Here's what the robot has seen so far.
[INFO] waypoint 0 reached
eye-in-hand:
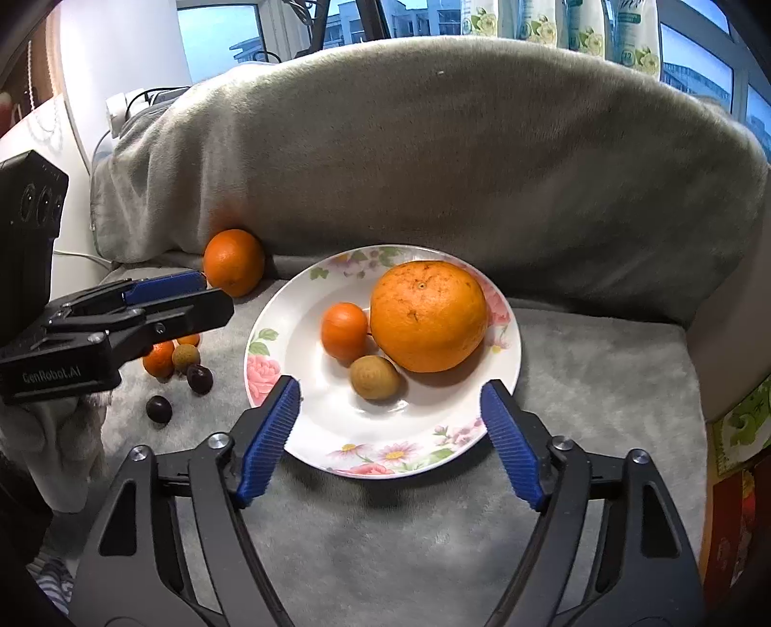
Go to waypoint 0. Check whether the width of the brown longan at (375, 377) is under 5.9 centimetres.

yep

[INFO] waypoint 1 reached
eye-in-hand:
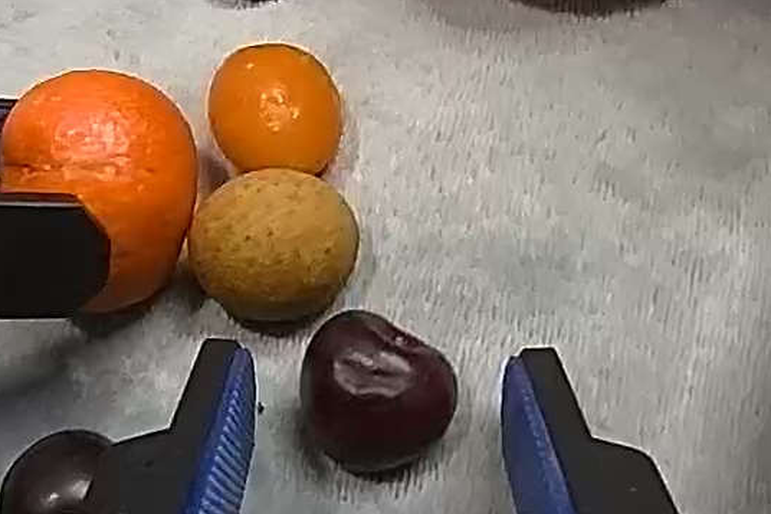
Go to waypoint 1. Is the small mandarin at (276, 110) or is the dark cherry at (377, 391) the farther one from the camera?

the small mandarin

